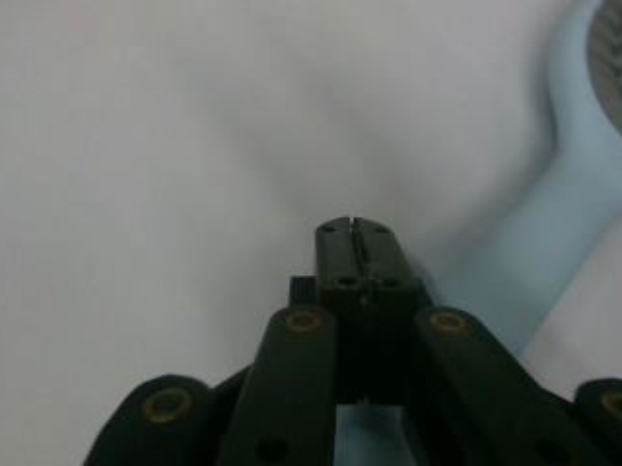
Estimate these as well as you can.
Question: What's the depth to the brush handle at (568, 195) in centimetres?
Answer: Looks like 12.3 cm.

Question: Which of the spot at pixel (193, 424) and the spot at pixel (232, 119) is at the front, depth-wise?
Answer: The spot at pixel (193, 424) is nearer.

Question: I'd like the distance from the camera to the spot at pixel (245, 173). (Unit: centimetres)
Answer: Around 12.4 cm.

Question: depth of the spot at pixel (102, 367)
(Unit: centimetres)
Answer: 11.1 cm, roughly.

